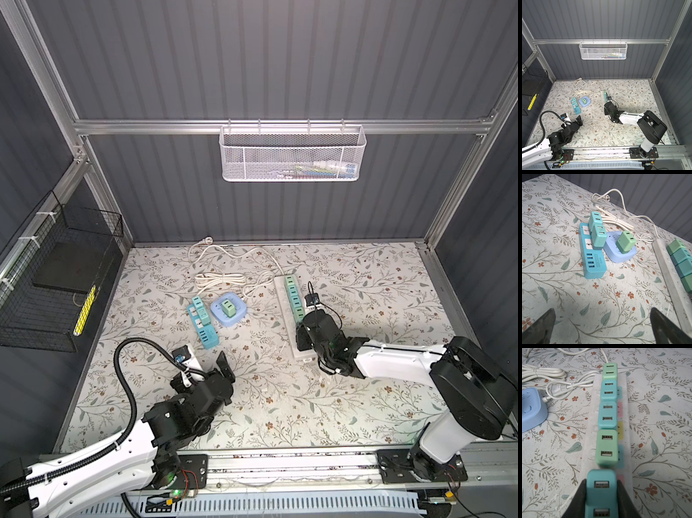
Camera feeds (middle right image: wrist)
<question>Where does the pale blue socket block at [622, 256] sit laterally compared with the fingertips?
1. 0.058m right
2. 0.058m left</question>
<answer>1</answer>
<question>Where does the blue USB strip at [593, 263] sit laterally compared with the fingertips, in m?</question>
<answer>0.019m left</answer>
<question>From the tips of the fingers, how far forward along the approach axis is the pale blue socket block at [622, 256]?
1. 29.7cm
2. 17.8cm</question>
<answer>2</answer>
